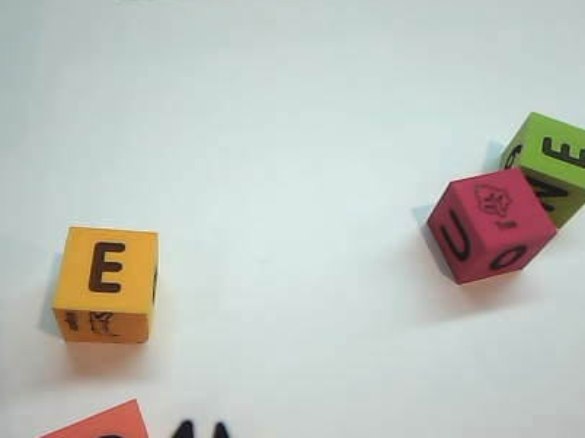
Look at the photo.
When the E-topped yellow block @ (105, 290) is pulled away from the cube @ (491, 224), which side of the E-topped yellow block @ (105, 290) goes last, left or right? Right.
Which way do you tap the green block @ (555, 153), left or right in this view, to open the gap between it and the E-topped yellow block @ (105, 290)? Right.
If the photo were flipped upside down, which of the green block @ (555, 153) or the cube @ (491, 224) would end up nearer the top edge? The cube.
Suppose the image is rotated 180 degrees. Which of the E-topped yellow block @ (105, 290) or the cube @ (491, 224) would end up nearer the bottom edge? The cube.
